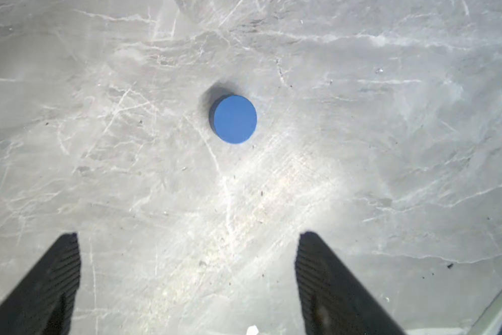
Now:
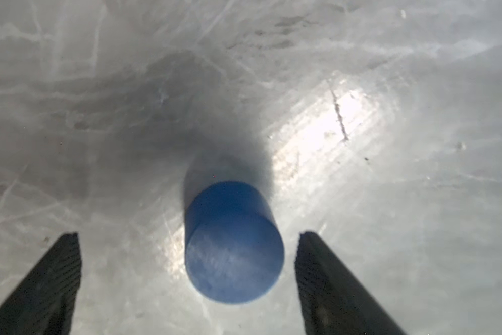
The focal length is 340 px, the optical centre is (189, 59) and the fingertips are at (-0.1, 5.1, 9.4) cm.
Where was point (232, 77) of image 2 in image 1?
[232, 44]
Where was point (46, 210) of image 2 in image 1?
[142, 105]
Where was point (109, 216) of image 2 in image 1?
[173, 110]
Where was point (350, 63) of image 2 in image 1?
[281, 41]
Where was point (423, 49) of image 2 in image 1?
[311, 37]
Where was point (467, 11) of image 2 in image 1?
[327, 22]
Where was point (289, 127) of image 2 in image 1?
[257, 69]
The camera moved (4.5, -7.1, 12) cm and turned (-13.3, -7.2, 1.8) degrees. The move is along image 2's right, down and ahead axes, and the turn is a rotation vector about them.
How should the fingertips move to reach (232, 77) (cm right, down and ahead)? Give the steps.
Same point in image 1: (232, 44)
Lens distortion: small
Corrected for the turn = (232, 44) rotated by (13.3, 7.2, -1.8) degrees = (277, -41)
Disparity in y = -41 − 77 = -118 px
Pixels from centre = -41 − 59 = -100 px
Depth = (focal length × move down − pixels from centre × move ahead) ÷ disparity = (340 × (-7.1) − (-100) × 12) ÷ (-118) = (-2414 − (-1200)) ÷ (-118) = -1214 ÷ (-118) = 10.3 cm
Right of the camera = (x − centre x) × depth ÷ focal length = (232 − 189) × 10.3 ÷ 340 = 1.3 cm
Down from the camera = (y − centre y) × depth ÷ focal length = (77 − 59) × 10.3 ÷ 340 = 0.5 cm
From the fingertips = (right, down, depth) − fingertips = (1.3, 0.5, 10.3) − (-0.1, 5.1, 9.4) = (1.4, -4.6, 0.9) cm
Between the fingers? no
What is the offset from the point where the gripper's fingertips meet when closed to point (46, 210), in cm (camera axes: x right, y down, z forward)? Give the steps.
Same point in image 1: (142, 105)
Lens distortion: small
Corrected for the turn = (142, 105) rotated by (13.3, 7.2, -1.8) degrees = (186, 26)
Disparity in y = 26 − 210 = -184 px
Pixels from centre = 26 − 59 = -33 px
Depth = (focal length × move down − pixels from centre × move ahead) ÷ disparity = (340 × (-7.1) − (-33) × 12) ÷ (-184) = (-2414 − (-396)) ÷ (-184) = -2018 ÷ (-184) = 11.0 cm
Right of the camera ≈ -4.6 cm
Down from the camera ≈ 4.5 cm
From the fingertips = (right, down, depth) − fingertips = (-4.6, 4.5, 11.0) − (-0.1, 5.1, 9.4) = (-4.5, -0.6, 1.6) cm
Between the fingers? no
